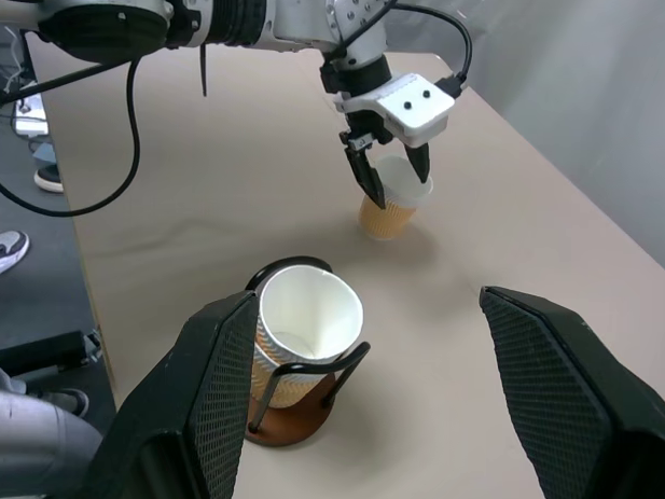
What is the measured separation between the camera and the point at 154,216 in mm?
427

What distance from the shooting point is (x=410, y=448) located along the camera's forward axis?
1.174 ft

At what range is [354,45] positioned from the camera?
0.338 metres

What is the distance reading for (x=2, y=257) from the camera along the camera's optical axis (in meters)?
1.078

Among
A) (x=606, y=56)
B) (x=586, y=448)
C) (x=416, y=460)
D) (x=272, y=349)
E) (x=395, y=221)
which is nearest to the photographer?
(x=586, y=448)

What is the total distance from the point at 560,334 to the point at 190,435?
0.207 feet

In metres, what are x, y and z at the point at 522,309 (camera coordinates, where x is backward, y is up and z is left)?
(-0.086, -0.012, -0.038)

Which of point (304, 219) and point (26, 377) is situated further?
point (26, 377)

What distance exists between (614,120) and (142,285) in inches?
33.70

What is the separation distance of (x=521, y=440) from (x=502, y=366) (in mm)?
15

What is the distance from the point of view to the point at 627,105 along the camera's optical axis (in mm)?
773

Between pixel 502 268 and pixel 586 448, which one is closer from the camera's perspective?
pixel 586 448

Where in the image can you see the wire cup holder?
[299, 403]

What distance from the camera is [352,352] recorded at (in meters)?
0.273

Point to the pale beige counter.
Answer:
(545, 258)

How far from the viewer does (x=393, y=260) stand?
49.4 cm

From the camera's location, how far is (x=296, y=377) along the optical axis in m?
0.273

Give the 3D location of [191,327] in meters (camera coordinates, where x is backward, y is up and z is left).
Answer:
(-0.078, -0.014, 0.026)

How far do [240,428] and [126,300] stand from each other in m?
0.323
